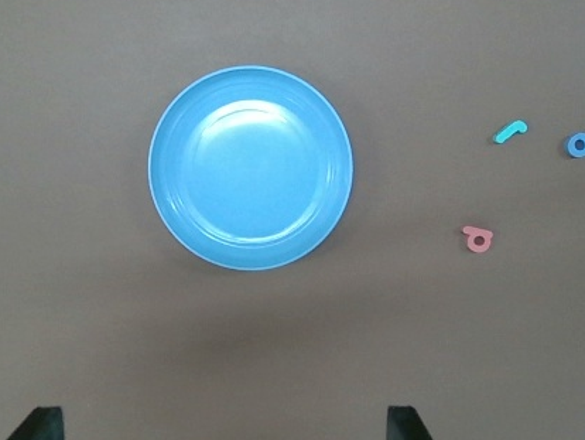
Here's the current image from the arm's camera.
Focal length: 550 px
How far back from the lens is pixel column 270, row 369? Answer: ~23.0 inches
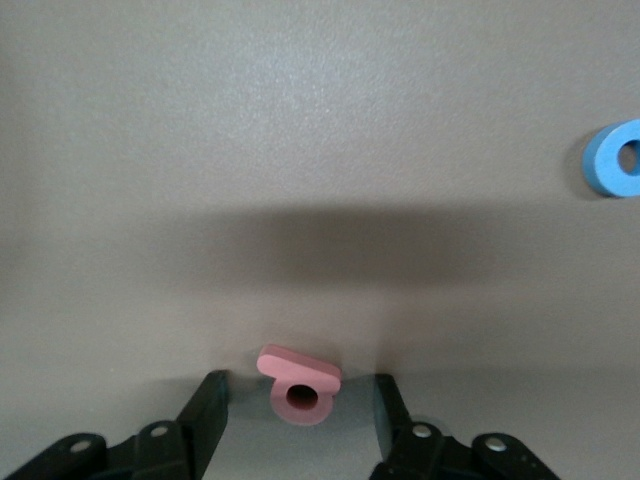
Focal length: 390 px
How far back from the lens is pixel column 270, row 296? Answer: ~5.6 inches
